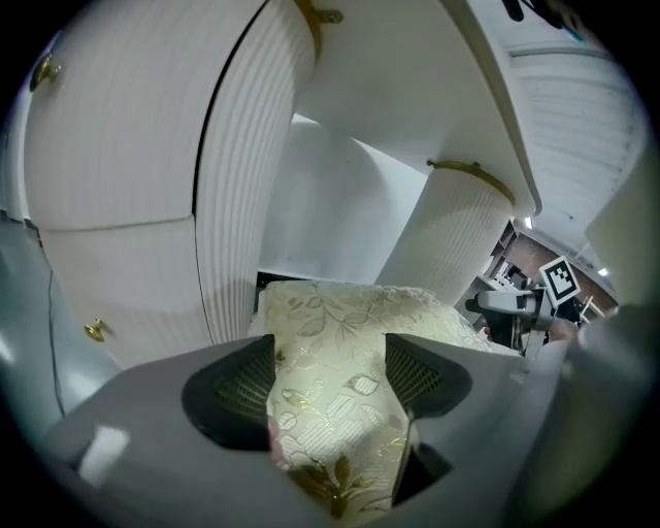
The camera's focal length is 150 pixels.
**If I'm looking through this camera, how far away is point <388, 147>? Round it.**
Around 0.45 m

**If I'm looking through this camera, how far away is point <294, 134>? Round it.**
Around 0.44 m

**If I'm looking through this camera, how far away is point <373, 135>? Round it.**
Around 0.40 m

